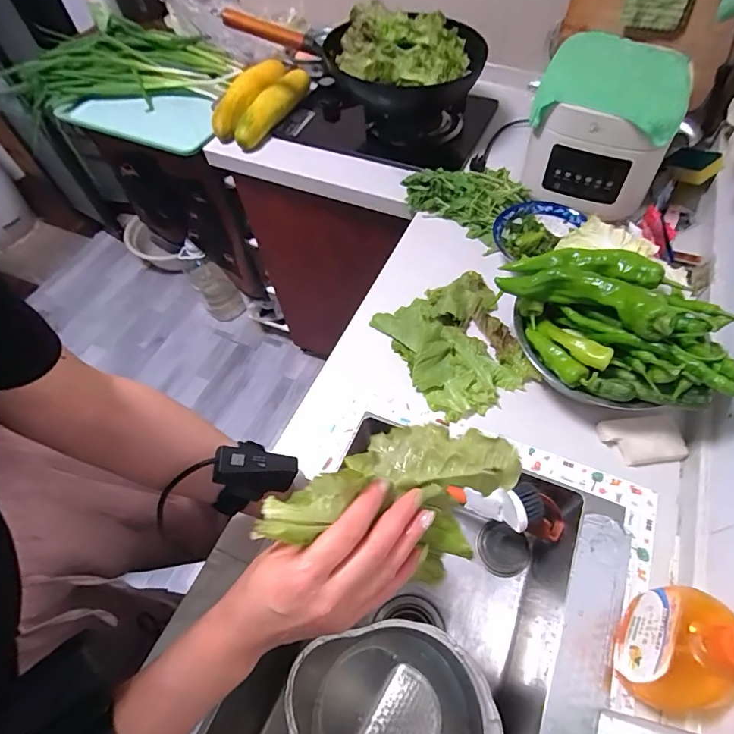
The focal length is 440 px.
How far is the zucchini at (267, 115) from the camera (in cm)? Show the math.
Opposite edges: (304, 70), (237, 144)
Physical size ≈ 22.3 cm
Apparent size = √((304 - 237)² + (144 - 70)²) = 100 px
Distance = focal length × physical size / apparent size = 440 × 22.3 / 100 = 98.1 cm
